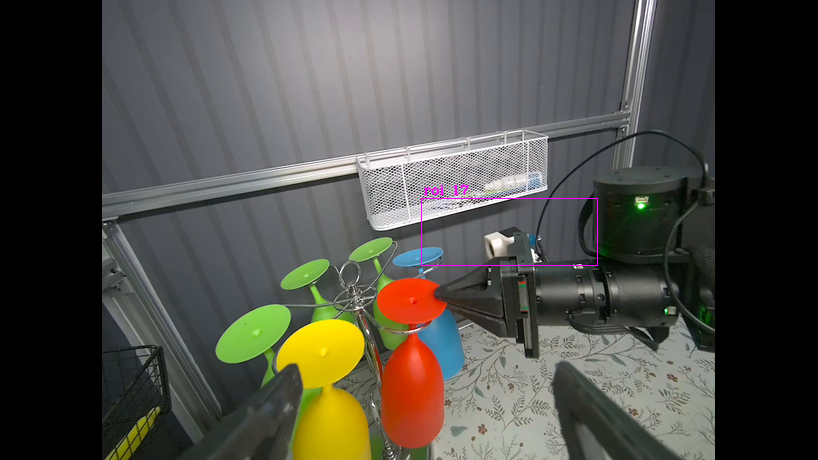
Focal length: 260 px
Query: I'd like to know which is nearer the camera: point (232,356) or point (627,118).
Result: Point (232,356).
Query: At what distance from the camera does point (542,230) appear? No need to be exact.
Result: 30 inches.
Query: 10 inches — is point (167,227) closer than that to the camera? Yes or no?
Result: No.
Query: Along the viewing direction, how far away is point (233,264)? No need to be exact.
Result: 21 inches.
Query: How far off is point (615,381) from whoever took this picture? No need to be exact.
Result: 20 inches.
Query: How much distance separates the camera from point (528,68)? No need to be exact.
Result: 23 inches.
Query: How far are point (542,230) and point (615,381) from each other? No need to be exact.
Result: 15 inches.
